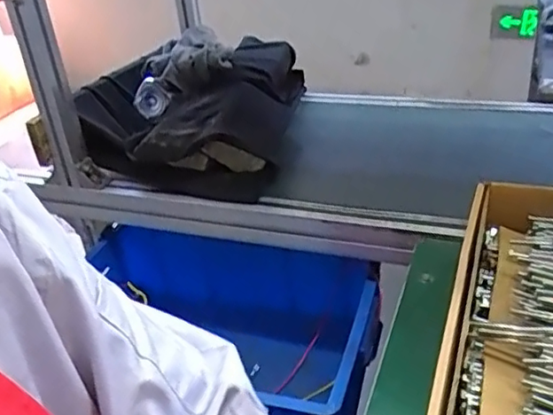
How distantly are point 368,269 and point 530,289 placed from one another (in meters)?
0.33

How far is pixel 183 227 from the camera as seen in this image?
3.038 ft

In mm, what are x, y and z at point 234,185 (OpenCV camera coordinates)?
(-65, -33, 897)

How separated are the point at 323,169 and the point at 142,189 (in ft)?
1.18

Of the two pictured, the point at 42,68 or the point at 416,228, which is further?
the point at 42,68

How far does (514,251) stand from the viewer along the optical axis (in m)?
0.58

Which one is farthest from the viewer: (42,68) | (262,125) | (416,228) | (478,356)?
(262,125)

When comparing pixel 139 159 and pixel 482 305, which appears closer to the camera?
pixel 482 305

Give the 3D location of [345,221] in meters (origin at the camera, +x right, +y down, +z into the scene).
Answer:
(0.095, 0.019, 0.807)

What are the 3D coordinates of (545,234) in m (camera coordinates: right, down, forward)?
(0.274, 0.028, 0.596)

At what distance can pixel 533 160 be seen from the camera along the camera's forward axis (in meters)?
1.02

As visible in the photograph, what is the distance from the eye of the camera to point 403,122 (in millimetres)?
1146

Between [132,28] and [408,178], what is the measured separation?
739mm

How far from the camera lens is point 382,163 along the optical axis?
105.8cm

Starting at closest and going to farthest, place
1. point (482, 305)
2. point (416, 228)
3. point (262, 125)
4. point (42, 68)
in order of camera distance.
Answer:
1. point (482, 305)
2. point (416, 228)
3. point (42, 68)
4. point (262, 125)

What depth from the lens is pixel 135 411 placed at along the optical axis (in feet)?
0.92

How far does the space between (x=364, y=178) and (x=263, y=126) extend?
20.9cm

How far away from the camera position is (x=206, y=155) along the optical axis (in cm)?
92.1

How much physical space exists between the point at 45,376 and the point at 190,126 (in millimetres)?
724

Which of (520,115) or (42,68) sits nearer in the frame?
(42,68)

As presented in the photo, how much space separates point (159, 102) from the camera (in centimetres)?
101.5

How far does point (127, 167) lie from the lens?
92.9cm

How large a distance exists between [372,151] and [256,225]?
334 millimetres
